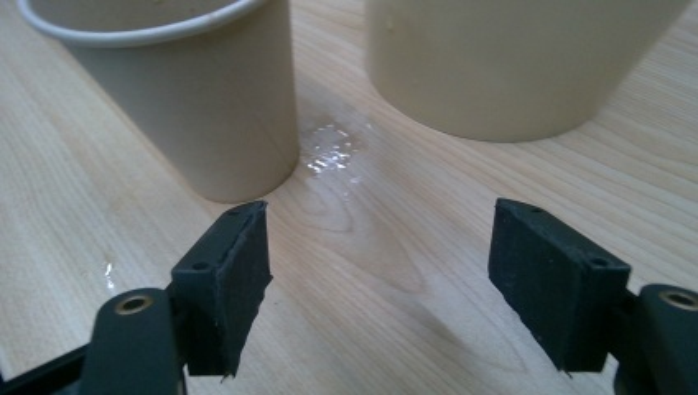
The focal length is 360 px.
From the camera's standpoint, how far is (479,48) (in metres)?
0.134

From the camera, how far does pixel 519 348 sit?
11.8 cm

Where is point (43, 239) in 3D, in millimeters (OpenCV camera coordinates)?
(-126, 18, 147)

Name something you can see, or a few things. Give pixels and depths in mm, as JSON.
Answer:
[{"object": "paper cup", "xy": [181, 91], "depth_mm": 102}, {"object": "beige canister", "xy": [511, 63], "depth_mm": 135}]

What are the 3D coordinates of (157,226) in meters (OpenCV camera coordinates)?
(-0.080, 0.012, 0.149)

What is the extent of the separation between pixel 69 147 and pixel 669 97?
0.303m

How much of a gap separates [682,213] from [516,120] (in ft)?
0.245

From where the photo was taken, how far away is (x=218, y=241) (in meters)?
0.072

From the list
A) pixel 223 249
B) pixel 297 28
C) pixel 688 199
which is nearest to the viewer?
pixel 223 249

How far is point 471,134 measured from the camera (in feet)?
0.549

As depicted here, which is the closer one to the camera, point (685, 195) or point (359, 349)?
point (359, 349)

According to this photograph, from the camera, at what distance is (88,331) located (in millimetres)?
125

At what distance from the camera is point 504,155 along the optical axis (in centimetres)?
16.4

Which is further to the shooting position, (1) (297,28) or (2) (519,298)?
(1) (297,28)

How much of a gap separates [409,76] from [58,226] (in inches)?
6.50

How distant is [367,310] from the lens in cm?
12.7

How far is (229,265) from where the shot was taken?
67mm

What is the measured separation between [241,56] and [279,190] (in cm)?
6.6
